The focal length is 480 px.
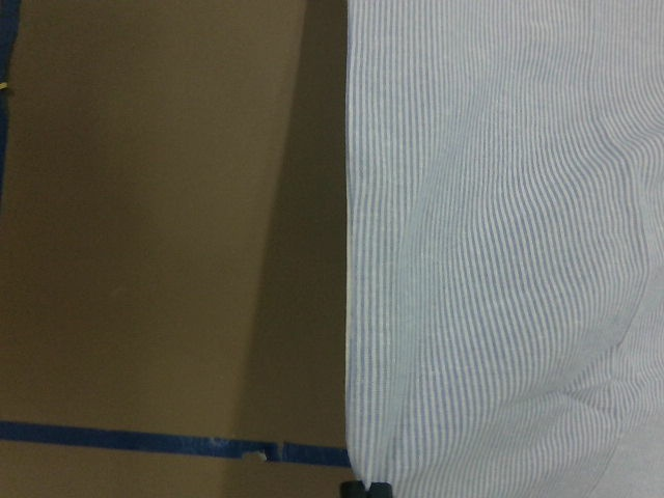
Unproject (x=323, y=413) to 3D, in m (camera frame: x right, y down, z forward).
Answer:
(-0.005, 0.084, 0.251)

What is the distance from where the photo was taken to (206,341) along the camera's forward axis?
0.812 ft

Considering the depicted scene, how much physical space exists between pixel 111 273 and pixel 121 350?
39 millimetres

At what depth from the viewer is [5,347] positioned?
23.9 cm

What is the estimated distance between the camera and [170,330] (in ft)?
0.809

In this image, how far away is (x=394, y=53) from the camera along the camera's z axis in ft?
0.779

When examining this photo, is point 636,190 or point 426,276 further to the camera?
point 636,190

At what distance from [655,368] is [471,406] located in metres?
0.118

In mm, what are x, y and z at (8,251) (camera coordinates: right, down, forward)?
(-161, 0, 240)

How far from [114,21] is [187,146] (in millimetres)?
73

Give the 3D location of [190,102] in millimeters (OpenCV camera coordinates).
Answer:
(-72, -76, 246)

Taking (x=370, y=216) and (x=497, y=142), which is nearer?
(x=370, y=216)

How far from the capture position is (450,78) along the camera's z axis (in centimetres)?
23.7

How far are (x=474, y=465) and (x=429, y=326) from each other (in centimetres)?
6.4

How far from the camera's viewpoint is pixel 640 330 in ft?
0.805

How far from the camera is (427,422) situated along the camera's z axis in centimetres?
19.4

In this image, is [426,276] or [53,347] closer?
[426,276]

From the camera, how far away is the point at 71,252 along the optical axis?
242mm

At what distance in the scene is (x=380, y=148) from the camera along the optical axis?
0.733ft

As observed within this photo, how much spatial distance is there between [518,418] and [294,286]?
0.123m

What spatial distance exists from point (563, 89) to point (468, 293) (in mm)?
124
